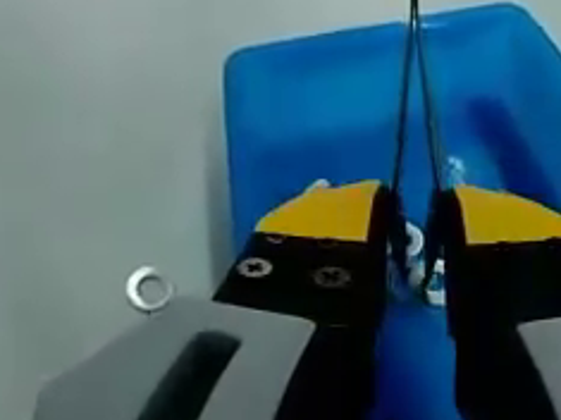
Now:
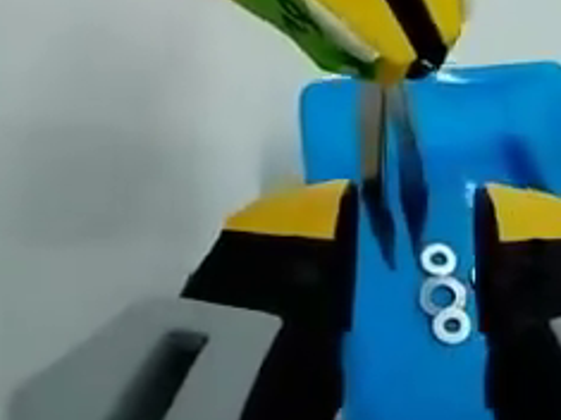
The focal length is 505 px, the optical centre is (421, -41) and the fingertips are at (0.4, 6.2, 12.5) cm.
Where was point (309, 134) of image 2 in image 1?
[233, 98]
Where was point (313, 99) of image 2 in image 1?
[242, 63]
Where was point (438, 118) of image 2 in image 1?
[386, 68]
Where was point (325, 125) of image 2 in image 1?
[253, 87]
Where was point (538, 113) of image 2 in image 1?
[500, 58]
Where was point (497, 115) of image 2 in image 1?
[455, 63]
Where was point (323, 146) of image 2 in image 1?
[250, 108]
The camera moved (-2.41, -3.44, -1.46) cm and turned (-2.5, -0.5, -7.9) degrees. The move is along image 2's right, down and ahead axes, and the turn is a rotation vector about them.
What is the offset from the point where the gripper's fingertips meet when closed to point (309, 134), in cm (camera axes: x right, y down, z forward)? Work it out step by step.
In image 1: (233, 98)
Lens distortion: large, but it mostly cancels out here
With the camera's turn undone = (233, 98) rotated by (2.5, 0.5, 7.9) degrees = (224, 48)
Disparity in y = 48 - 134 = -86 px
Pixels from centre = 48 - (-41) = 89 px
Depth = (focal length × move down - pixels from centre × move ahead) / disparity = (505 × (-3.44) - 89 × (-1.46)) / (-86) = (-1737.2 - (-129.94)) / (-86) = -1607.26 / (-86) = 18.7 cm
Right of the camera ≈ -4.4 cm
Down from the camera ≈ 6.9 cm
Offset = (right, down, depth) - fingertips = (-4.4, 6.9, 18.7) - (0.4, 6.2, 12.5) = (-4.8, 0.7, 6.2) cm
Between the fingers? no
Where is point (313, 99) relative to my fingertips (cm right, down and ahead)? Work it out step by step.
In image 1: (242, 63)
Lens distortion: large, but it mostly cancels out here
With the camera's turn undone = (242, 63) rotated by (2.5, 0.5, 7.9) degrees = (237, 15)
Disparity in y = 15 - 99 = -84 px
Pixels from centre = 15 - (-41) = 56 px
Depth = (focal length × move down - pixels from centre × move ahead) / disparity = (505 × (-3.44) - 56 × (-1.46)) / (-84) = (-1737.2 - (-81.76)) / (-84) = -1655.44 / (-84) = 19.7 cm
Right of the camera ≈ -4.4 cm
Down from the camera ≈ 5.7 cm
Offset = (right, down, depth) - fingertips = (-4.4, 5.7, 19.7) - (0.4, 6.2, 12.5) = (-4.8, -0.5, 7.2) cm
Between the fingers? no
